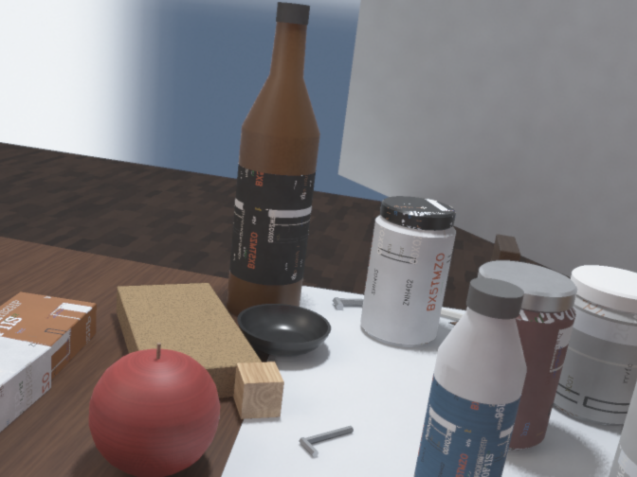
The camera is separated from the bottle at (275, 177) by 61.0cm.
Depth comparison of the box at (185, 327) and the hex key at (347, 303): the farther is the hex key.
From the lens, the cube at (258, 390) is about 48.4cm away.
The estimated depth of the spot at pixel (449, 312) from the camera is 71.9cm.
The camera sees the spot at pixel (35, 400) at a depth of 47.6cm.
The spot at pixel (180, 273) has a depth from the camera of 75.4cm.
